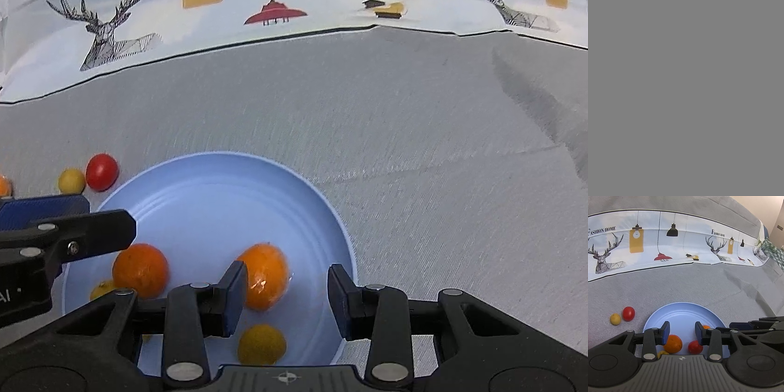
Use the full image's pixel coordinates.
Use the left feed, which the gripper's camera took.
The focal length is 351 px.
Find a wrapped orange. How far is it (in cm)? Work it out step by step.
Position in the image: (266, 277)
Opposite edges: (259, 243), (270, 307)
Span in the image = sqrt((270 - 259)**2 + (307 - 243)**2) = 65 px
Real span ~ 3.9 cm
Distance from the camera = focal length * real span / span in the image = 351 * 3.9 / 65 = 21.1 cm
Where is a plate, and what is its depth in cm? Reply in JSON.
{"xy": [217, 203], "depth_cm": 25.8}
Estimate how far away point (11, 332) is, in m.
0.20
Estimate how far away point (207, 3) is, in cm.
44.4
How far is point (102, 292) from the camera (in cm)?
20.3
